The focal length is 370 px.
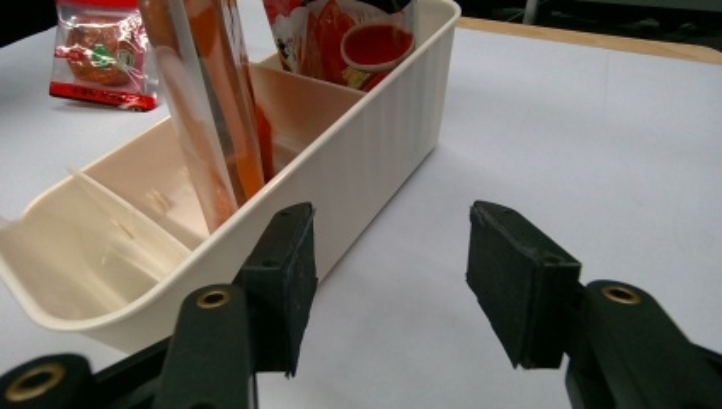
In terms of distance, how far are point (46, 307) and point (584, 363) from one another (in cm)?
13.5

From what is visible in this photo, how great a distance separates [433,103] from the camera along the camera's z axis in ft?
0.72

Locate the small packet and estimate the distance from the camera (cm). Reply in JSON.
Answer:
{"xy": [103, 55], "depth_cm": 35.3}

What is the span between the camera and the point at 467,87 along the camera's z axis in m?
0.32

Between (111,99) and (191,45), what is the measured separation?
33.1 cm

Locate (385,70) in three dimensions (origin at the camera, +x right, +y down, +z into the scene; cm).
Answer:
(1.3, -7.1, 19.5)

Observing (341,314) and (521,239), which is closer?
(521,239)

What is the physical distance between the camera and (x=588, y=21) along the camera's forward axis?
178.0 centimetres

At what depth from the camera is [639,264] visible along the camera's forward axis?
0.19 metres

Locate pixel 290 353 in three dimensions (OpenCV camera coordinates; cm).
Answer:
(-1.4, 2.9, 7.3)

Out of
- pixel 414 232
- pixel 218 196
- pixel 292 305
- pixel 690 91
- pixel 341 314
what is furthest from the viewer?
pixel 690 91

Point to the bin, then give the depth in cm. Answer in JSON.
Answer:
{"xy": [366, 145], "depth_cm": 17.0}

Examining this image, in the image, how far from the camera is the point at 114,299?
0.20m

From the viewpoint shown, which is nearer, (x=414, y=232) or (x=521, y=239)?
(x=521, y=239)

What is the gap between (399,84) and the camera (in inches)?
6.74

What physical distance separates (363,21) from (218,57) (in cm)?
11.5

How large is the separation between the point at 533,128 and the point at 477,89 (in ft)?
0.21

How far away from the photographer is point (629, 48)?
1.172 feet

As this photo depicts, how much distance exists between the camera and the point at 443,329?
17.8cm
